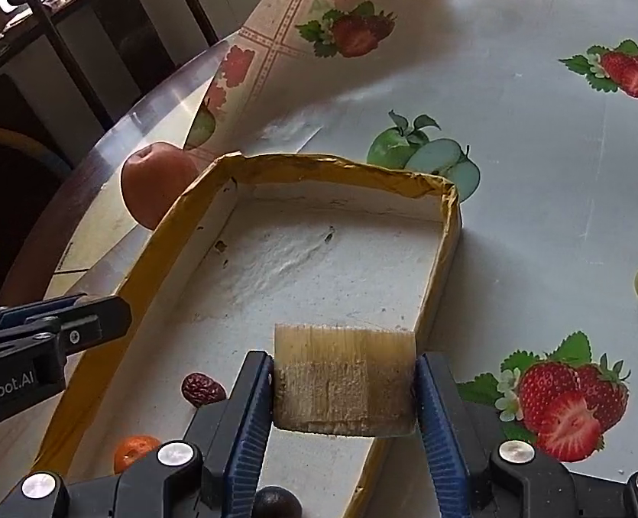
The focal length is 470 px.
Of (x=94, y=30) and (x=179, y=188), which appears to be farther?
(x=94, y=30)

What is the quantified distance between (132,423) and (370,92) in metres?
0.317

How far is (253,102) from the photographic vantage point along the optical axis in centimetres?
42.8

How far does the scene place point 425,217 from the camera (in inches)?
12.06

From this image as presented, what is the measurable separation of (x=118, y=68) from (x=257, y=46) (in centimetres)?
88.9

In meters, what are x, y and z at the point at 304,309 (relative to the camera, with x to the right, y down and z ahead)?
(-0.009, 0.032, 0.300)

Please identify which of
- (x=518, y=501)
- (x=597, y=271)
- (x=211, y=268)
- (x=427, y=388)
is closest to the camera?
(x=518, y=501)

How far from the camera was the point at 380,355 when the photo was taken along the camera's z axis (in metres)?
0.114

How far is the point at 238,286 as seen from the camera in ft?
1.072

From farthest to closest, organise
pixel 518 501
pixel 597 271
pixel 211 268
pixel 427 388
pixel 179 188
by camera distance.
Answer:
pixel 179 188 → pixel 211 268 → pixel 597 271 → pixel 427 388 → pixel 518 501

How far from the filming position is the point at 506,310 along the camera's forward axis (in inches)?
10.08

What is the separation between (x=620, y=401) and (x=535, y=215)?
0.131 meters

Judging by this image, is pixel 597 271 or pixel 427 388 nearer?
pixel 427 388

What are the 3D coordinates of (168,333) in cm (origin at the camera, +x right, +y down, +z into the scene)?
(-10.7, 5.3, 31.9)

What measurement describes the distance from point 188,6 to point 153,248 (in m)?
1.060

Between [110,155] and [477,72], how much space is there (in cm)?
48.5

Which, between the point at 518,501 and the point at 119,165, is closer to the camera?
the point at 518,501

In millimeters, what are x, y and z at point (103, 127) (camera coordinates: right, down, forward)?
(-583, -346, 1139)

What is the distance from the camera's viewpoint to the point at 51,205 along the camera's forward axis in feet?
1.886

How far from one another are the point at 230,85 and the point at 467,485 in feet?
1.376

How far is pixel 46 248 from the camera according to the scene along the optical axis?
1.687 feet

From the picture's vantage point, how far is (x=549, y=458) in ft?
0.239

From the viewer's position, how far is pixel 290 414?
11.1 centimetres
